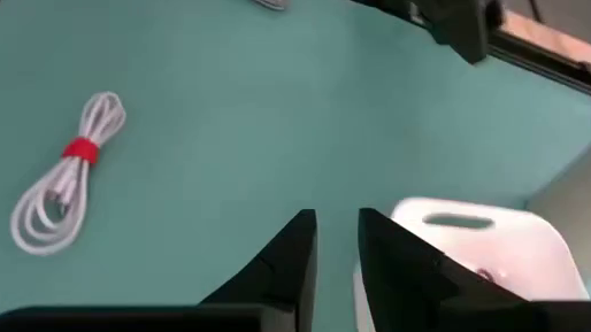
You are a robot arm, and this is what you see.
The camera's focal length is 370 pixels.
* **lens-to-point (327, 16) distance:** 44.7 centimetres.
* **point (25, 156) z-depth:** 27.2 centimetres.
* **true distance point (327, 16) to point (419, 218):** 29.7 centimetres.
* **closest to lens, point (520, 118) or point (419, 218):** Point (419, 218).
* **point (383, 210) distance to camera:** 32.4 centimetres.
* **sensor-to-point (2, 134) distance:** 27.6 centimetres.
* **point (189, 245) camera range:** 26.9 centimetres.
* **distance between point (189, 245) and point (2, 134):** 15.8 centimetres.
